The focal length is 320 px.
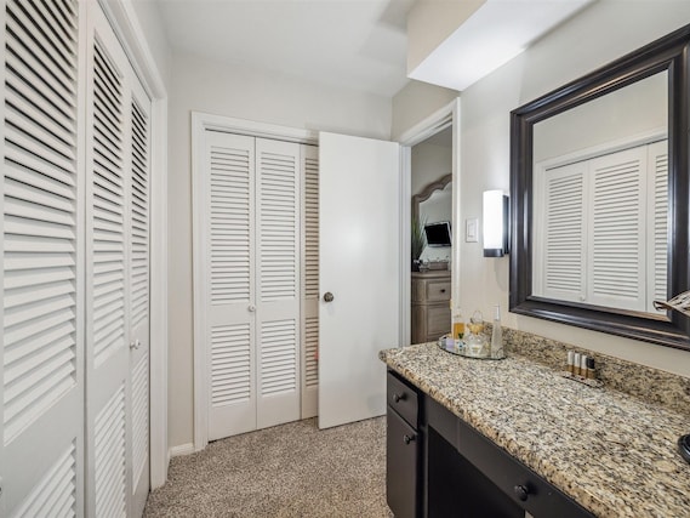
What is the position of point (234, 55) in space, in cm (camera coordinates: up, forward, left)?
(131, 209, 70)

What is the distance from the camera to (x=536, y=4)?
1120mm

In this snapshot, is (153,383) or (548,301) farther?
(153,383)

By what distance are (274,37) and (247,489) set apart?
8.33 feet

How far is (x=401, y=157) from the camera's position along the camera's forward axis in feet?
8.39

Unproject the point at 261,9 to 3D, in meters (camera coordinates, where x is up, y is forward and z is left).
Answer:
(1.29, 1.67, 0.43)

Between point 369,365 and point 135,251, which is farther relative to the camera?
point 369,365

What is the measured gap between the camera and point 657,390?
91 cm

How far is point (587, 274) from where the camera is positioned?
114 cm

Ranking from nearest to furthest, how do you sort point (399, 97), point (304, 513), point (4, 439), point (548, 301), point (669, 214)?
1. point (4, 439)
2. point (669, 214)
3. point (548, 301)
4. point (304, 513)
5. point (399, 97)

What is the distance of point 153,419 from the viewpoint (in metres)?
1.80

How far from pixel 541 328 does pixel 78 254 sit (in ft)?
5.42

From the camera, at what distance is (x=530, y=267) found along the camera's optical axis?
1.35 metres

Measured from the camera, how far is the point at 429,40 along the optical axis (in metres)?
1.46

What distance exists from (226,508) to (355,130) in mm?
2522

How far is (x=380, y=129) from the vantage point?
2.59m

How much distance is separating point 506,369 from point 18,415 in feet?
4.61

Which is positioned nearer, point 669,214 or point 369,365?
point 669,214

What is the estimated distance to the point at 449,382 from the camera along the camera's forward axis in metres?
1.11

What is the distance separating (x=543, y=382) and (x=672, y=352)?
367mm

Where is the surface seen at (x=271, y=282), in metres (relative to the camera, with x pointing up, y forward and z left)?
(-0.17, 2.35, 0.53)

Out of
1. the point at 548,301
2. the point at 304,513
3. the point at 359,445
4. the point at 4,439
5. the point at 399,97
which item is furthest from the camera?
the point at 399,97

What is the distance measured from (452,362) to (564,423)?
0.52 metres
